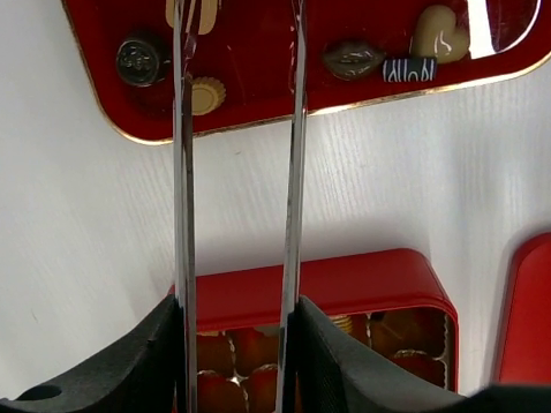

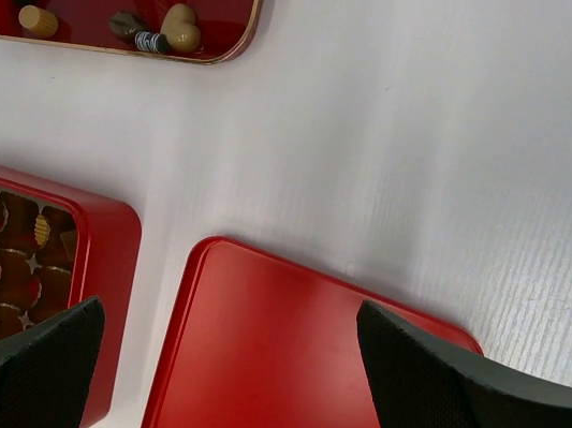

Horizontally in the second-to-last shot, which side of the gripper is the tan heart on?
Right
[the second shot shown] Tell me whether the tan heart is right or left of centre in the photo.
Left
